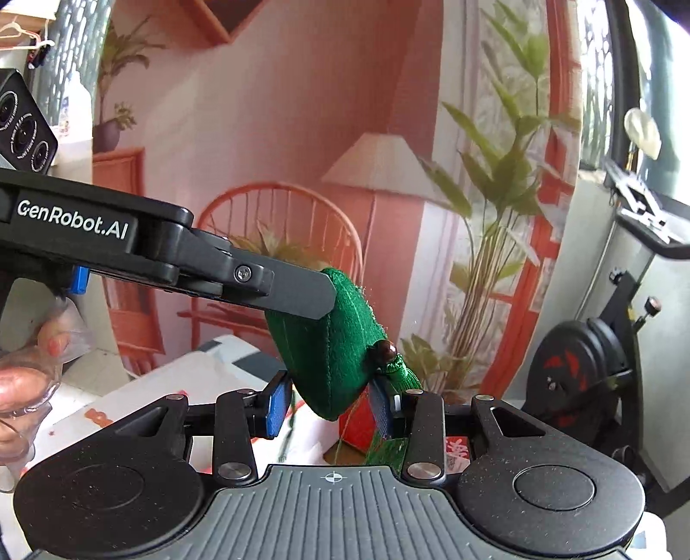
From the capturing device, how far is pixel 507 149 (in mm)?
584

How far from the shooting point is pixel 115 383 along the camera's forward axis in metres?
1.20

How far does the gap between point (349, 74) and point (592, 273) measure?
117.4 centimetres

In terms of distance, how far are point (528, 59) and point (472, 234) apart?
47.3 cm

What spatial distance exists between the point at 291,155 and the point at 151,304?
0.56 metres

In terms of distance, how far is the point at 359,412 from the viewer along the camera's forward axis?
40.7cm

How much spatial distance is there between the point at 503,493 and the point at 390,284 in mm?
719

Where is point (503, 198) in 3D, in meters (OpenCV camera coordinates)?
(0.393, -0.234, 0.635)

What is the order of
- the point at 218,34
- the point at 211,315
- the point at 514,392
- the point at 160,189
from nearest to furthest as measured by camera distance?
the point at 218,34, the point at 160,189, the point at 211,315, the point at 514,392

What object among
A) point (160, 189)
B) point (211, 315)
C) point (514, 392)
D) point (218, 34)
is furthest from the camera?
point (514, 392)

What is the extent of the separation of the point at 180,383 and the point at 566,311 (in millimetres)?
1349

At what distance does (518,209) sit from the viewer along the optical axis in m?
0.64

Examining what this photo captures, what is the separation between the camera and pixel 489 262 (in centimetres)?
70.3

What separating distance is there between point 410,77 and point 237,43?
0.39 metres

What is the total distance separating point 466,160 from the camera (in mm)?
608

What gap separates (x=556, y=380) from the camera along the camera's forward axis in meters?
0.90

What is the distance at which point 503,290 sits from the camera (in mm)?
729

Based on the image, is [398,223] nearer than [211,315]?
Yes

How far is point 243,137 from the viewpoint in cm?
62.0

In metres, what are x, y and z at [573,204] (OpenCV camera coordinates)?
(0.900, -0.357, 0.903)

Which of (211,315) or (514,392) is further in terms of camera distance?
(514,392)

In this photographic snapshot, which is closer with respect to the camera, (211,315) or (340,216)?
(340,216)

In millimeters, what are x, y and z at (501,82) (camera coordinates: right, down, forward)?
(378, -484, 517)
